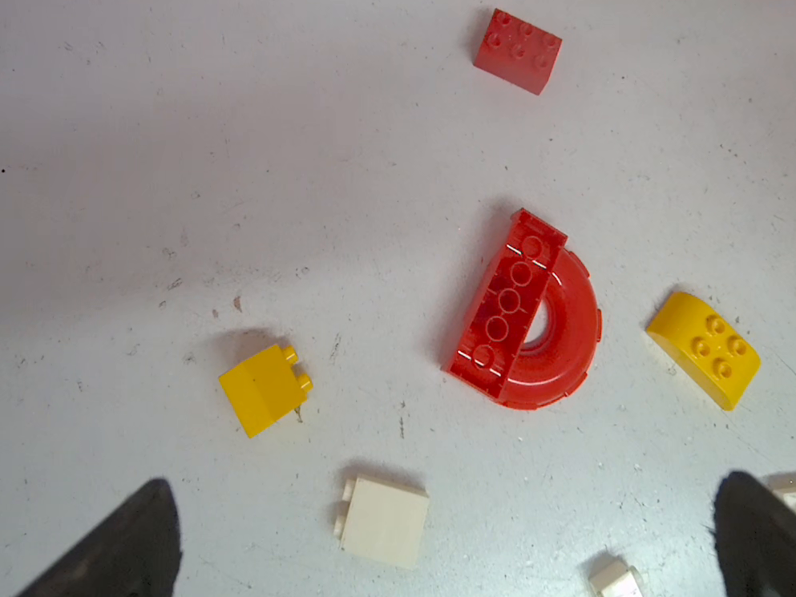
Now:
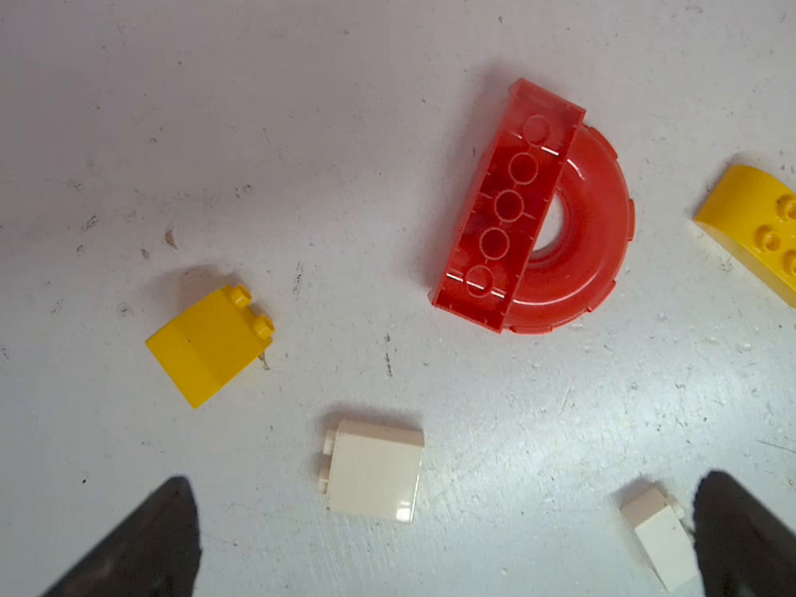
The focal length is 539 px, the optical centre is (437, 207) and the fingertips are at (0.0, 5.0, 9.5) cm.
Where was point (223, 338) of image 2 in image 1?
[278, 383]
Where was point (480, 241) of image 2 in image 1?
[486, 326]
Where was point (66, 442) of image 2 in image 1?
[116, 473]
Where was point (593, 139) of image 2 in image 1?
[572, 260]
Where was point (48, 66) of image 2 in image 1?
[165, 162]
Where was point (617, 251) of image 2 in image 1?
[589, 348]
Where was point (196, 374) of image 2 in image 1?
[256, 408]
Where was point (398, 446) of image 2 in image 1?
[410, 496]
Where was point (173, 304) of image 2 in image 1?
[231, 357]
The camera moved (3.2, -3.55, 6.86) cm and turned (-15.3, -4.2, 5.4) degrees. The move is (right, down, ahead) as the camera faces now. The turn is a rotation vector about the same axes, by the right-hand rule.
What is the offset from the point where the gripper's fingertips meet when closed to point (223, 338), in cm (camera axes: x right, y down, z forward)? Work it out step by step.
In image 1: (278, 383)
Lens distortion: small
Corrected for the turn = (278, 383) rotated by (15.3, 4.2, -5.4) degrees = (337, 243)
Shift in x = 337 − 223 = 114 px
Pixels from centre = 337 − 437 = -100 px
Depth = (focal length × move right − pixels from centre × move ahead) ÷ shift = (539 × 3.2 − (-100) × 6.86) ÷ 114 = (1724.8 − (-686)) ÷ 114 = 2410.8 ÷ 114 = 21.1 cm
Right of the camera ≈ -8.4 cm
Down from the camera ≈ 4.8 cm
Offset = (right, down, depth) − fingertips = (-8.4, 4.8, 21.1) − (0.0, 5.0, 9.5) = (-8.4, -0.2, 11.6) cm
Would the fingertips close on that exact spot? no
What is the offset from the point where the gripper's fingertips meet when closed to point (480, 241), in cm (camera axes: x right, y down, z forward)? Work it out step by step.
In image 1: (486, 326)
Lens distortion: small, but non-square pixels can throw off triangulation
Depth by eye ≈ 22.4 cm
Right of the camera = (x − centre x) × depth ÷ focal length = (480 − 437) × 22.4 ÷ 539 = 1.8 cm
Down from the camera = (y − centre y) × depth ÷ focal length = (241 − 207) × 22.4 ÷ 539 = 1.4 cm
Offset = (right, down, depth) − fingertips = (1.8, 1.4, 22.4) − (0.0, 5.0, 9.5) = (1.8, -3.6, 12.9) cm
Would the fingertips close on that exact spot? no
